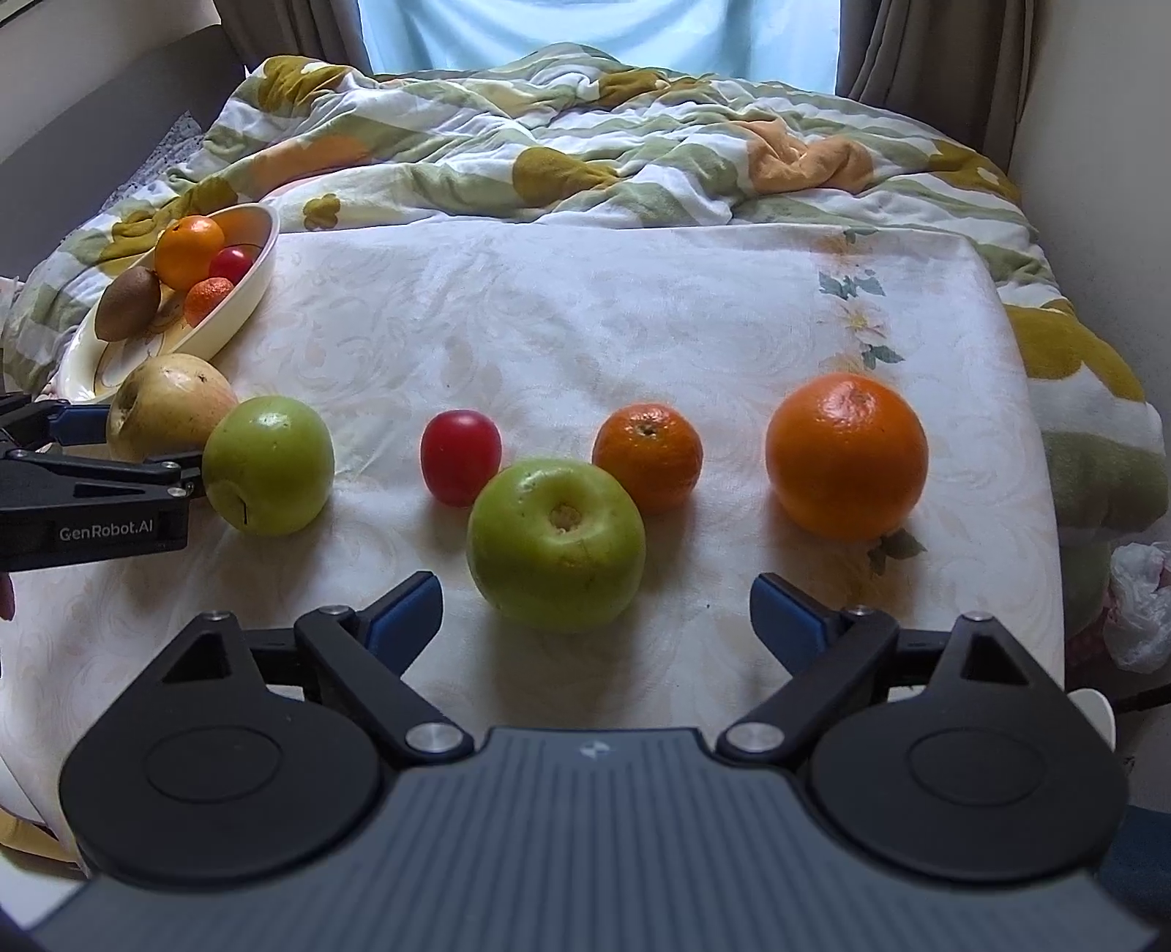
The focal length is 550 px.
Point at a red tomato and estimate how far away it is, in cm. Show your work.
Pixel: (461, 441)
Edge pixels: (460, 410), (460, 506)
Apparent size = 506 - 410 = 96 px
True size ≈ 3.3 cm
Distance from the camera = focal length × true size / apparent size = 550 × 3.3 / 96 = 18.9 cm
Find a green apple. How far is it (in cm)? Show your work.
Pixel: (555, 530)
Edge pixels: (467, 540), (645, 549)
Apparent size = √((645 - 467)² + (549 - 540)²) = 178 px
True size ≈ 4.8 cm
Distance from the camera = focal length × true size / apparent size = 550 × 4.8 / 178 = 14.8 cm
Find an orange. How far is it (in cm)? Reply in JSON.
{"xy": [843, 444], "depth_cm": 15.1}
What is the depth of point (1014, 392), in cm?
18.5
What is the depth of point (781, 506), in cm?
18.2
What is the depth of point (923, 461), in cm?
14.8
